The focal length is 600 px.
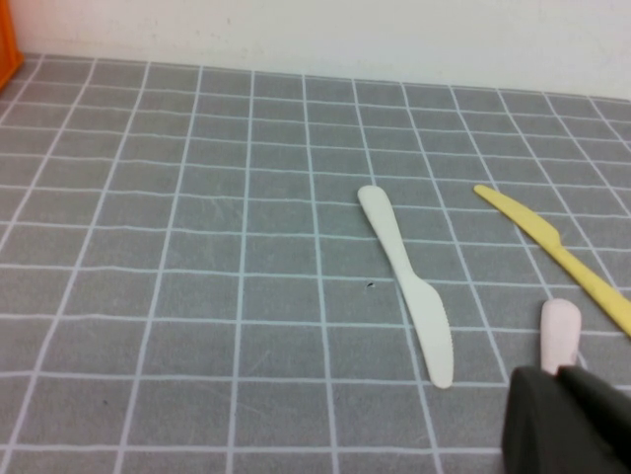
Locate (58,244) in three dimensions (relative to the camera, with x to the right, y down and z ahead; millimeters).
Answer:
(-160, -3, 377)

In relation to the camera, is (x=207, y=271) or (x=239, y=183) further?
(x=239, y=183)

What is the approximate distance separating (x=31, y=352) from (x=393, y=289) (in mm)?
210

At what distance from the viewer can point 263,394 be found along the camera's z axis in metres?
0.310

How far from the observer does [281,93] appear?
0.566 meters

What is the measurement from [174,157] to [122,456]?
254 mm

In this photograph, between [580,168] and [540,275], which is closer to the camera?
[540,275]

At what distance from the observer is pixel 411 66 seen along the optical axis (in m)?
0.599

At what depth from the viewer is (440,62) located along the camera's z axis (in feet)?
1.962

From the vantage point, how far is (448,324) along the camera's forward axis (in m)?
0.358

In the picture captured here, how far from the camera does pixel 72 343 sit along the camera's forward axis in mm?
320

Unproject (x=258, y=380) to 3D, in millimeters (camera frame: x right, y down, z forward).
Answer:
(-29, 69, 316)

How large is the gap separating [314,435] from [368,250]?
14.8 cm

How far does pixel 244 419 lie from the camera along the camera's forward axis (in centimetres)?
29.8

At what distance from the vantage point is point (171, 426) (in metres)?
0.291

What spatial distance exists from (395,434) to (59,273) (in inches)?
8.49

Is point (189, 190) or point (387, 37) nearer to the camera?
point (189, 190)

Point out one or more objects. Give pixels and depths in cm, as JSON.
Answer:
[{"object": "white knife", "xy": [409, 282], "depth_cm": 38.3}]
